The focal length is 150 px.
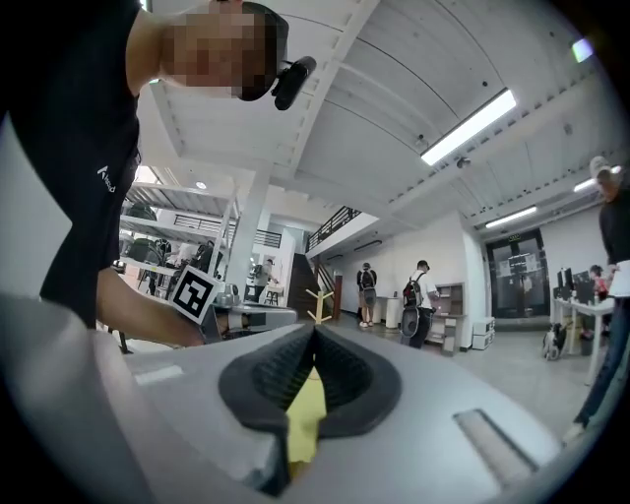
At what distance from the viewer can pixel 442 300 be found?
264.1cm

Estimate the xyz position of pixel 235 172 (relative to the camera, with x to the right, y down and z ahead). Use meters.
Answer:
(-1.529, -1.492, 2.457)

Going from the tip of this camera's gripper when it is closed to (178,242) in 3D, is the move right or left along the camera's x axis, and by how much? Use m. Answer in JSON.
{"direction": "left", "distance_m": 2.071}

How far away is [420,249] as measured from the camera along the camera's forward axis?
3484mm

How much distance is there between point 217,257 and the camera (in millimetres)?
1314

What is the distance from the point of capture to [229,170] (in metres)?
2.396

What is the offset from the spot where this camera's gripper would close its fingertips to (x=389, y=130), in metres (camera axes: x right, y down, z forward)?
(0.969, -1.632, 1.415)

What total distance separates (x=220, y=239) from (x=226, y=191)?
6.959 metres

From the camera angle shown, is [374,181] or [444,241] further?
[444,241]

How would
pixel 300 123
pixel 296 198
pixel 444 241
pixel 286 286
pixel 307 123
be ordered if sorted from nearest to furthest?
pixel 307 123, pixel 300 123, pixel 444 241, pixel 286 286, pixel 296 198

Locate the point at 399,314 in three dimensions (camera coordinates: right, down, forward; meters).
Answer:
(2.179, 1.669, 3.434)

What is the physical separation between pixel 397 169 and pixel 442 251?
2255 millimetres

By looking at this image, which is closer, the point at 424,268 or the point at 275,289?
the point at 424,268

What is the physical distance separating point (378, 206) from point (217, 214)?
3.027 meters

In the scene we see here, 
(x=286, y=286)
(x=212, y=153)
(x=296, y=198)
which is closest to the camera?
(x=212, y=153)

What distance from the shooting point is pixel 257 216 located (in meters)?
2.061

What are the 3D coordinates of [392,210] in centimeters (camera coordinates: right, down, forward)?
(166.5, -88.8, 298.5)

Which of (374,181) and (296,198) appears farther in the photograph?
(296,198)

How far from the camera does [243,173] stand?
247.5cm

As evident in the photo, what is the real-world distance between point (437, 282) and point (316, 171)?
3.568 meters

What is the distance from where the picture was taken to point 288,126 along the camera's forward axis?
166.8 cm

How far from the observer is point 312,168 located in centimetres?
241.6

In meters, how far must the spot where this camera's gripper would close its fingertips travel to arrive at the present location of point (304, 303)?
4.653

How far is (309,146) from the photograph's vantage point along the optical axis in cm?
196.7

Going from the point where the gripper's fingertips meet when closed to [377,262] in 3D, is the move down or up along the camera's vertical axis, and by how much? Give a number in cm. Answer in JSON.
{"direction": "down", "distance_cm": 34.6}

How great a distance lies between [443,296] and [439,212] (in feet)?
6.527

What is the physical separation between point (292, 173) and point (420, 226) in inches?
137.40
